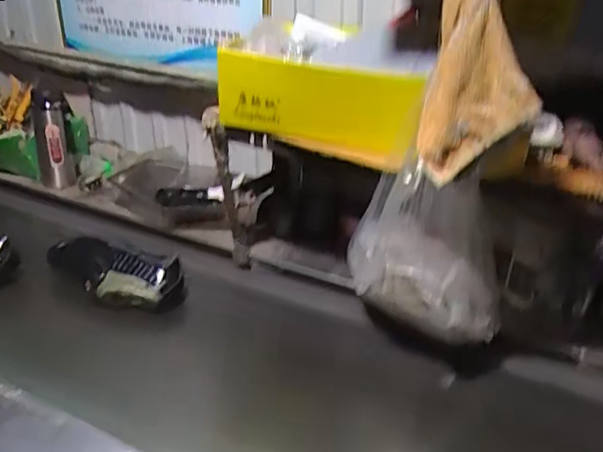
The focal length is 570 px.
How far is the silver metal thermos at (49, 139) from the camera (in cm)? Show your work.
Opposite edges: (45, 90), (57, 189)
True size across the view ≈ 22.5 cm
Size in the image = √((57 − 45)² + (189 − 90)²) = 100 px
Depth = focal length × true size / size in the image = 570 × 22.5 / 100 = 128.2 cm
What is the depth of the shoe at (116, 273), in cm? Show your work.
Opposite edges: (47, 259), (185, 289)
True size across the view ≈ 24.4 cm
Size in the image = √((185 − 47)² + (289 − 259)²) = 141 px
Depth = focal length × true size / size in the image = 570 × 24.4 / 141 = 98.6 cm
